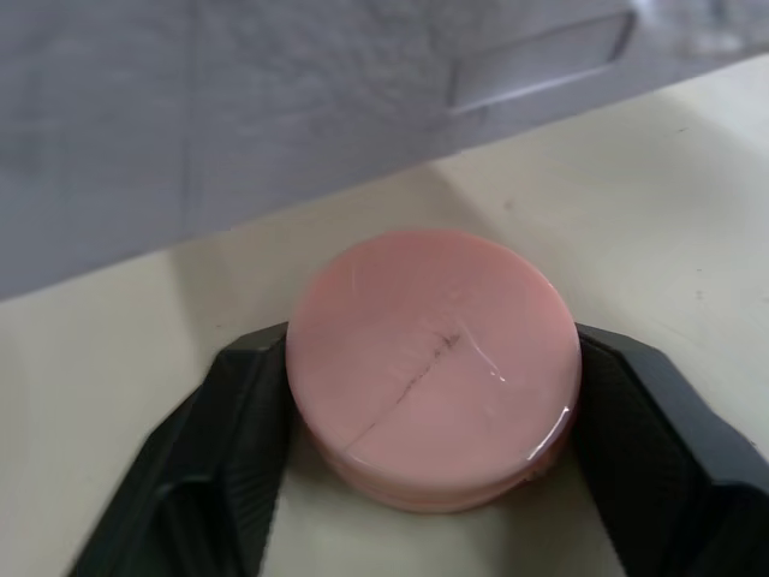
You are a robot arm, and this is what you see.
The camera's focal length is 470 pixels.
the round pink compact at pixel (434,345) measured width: 53 mm
